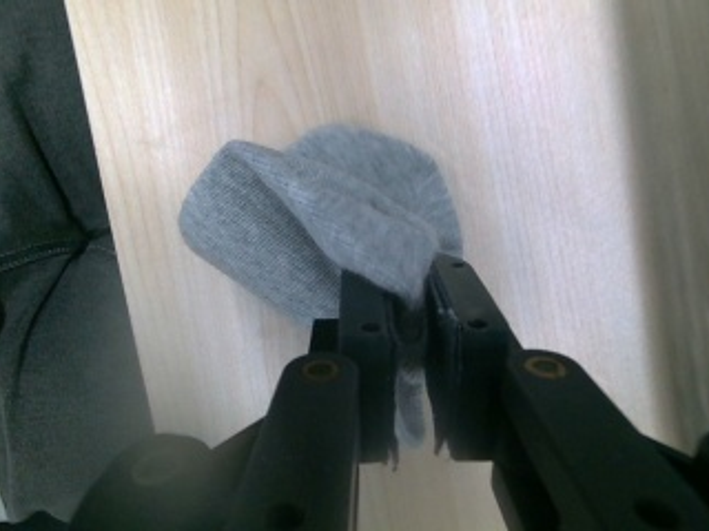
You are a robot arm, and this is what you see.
Input: Report the depth value at the spot at (x=399, y=153).
[a] 26.0 cm
[b] 15.7 cm
[c] 42.9 cm
Output: b
Input: how far away is the grey sock at (x=324, y=222) from the camera in this shot
[a] 5.0 cm
[b] 11.3 cm
[c] 7.5 cm
Output: b
Input: Camera-to-spot at (x=189, y=290) range?
[a] 18.0 cm
[b] 34.2 cm
Output: a
Input: Give me the direct distance from the grey sock at (x=324, y=222) to the spot at (x=577, y=341).
[a] 20.5 cm
[b] 9.6 cm
Output: b
Input: Looking at this photo, is the spot at (x=80, y=472) or the spot at (x=577, y=215) farther from where the picture was taken?
[a] the spot at (x=577, y=215)
[b] the spot at (x=80, y=472)
Output: b
Input: Distance of the spot at (x=634, y=295) from the lens?
[a] 32.3 cm
[b] 3.3 cm
[c] 15.0 cm
[d] 7.0 cm
Output: c
